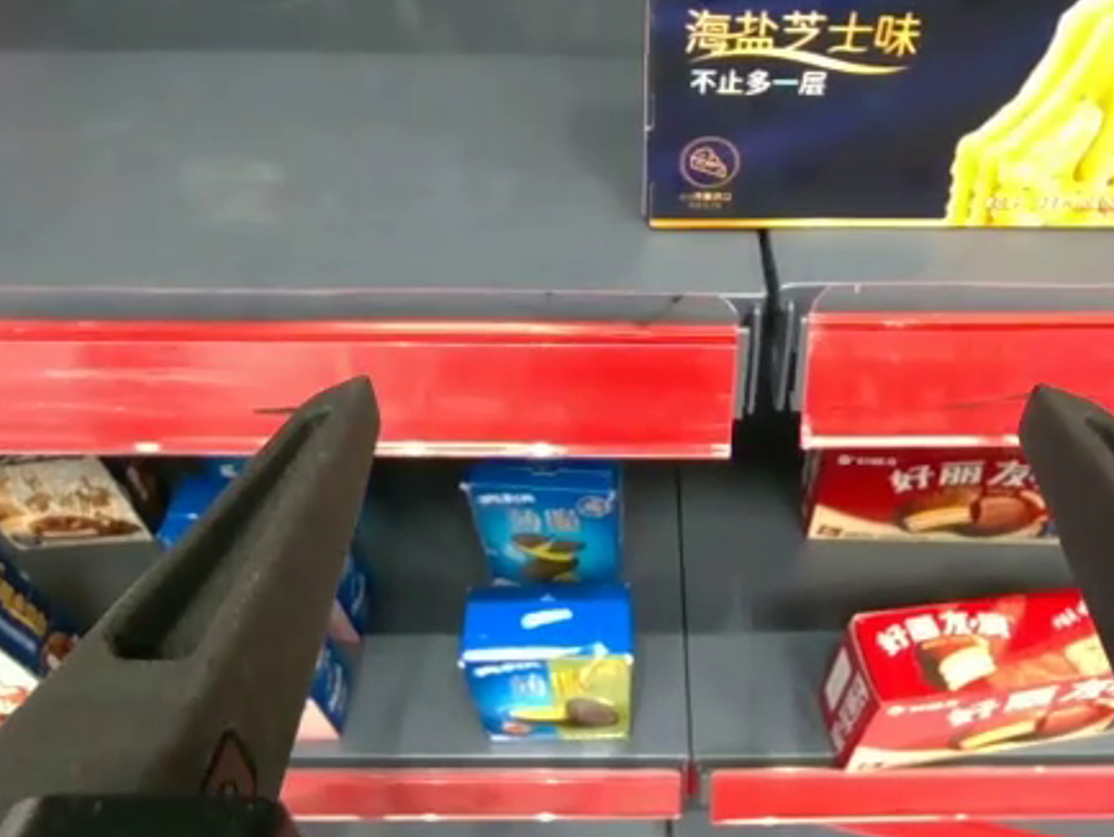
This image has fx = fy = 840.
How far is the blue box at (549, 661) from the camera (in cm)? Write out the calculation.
True size ≈ 9.9 cm
Opposite edges: (460, 661), (632, 661)
Size in the image = 632 - 460 = 172 px
Distance from the camera = focal length × true size / size in the image = 840 × 9.9 / 172 = 48.3 cm
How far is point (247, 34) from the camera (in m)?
0.33
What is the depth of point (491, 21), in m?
0.34
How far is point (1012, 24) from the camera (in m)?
0.21
